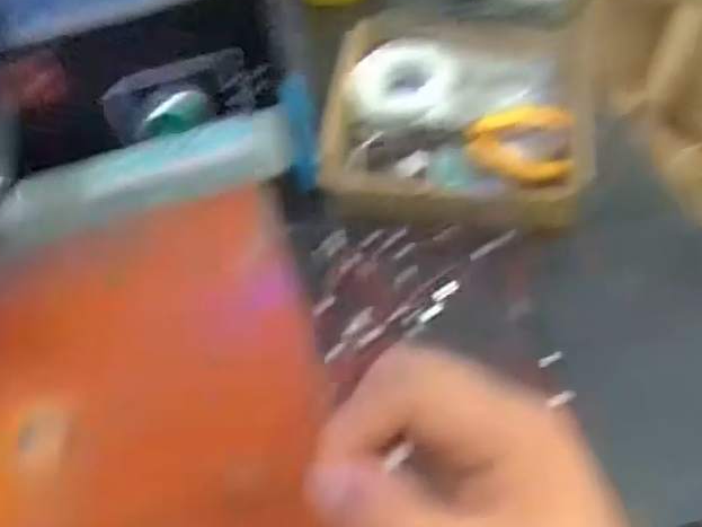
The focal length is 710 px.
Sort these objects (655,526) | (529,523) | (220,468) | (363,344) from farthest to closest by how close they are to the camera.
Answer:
(655,526) > (363,344) > (220,468) > (529,523)

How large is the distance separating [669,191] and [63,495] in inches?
30.87

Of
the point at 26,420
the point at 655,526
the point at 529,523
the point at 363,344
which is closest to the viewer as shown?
the point at 529,523

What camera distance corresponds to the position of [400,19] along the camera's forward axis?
1.882ft

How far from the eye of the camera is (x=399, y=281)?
46.2cm

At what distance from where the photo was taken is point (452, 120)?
1.567 feet

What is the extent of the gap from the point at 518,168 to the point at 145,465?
0.288 metres

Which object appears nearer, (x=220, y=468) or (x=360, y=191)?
(x=220, y=468)

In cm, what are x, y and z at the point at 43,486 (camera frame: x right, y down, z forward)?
(-13.3, 9.6, 31.3)

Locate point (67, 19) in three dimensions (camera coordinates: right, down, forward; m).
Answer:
(-0.120, -0.104, 0.304)

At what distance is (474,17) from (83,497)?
0.451 m

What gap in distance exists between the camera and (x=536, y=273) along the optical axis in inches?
18.04

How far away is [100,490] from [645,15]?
0.927 metres

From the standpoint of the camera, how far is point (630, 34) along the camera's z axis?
3.189 feet

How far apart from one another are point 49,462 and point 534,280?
11.80 inches

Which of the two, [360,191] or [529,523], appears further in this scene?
[360,191]

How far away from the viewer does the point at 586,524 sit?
0.208 metres

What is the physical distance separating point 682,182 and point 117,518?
775 millimetres

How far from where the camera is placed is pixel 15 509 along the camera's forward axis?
0.985 feet

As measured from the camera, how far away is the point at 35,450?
313 millimetres

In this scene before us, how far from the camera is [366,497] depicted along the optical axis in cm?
19.7

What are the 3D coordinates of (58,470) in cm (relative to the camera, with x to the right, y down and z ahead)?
(-12.9, 9.1, 31.8)

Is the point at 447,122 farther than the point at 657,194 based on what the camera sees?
No
